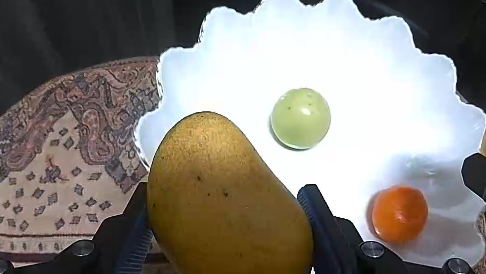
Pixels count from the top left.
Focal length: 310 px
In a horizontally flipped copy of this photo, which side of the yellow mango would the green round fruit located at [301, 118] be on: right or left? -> Left
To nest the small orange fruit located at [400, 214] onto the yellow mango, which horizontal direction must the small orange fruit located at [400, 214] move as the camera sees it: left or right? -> Left
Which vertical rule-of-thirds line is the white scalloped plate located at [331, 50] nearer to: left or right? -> Right
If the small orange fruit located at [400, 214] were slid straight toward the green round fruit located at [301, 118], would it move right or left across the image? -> Left
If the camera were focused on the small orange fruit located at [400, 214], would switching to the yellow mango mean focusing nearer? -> Yes
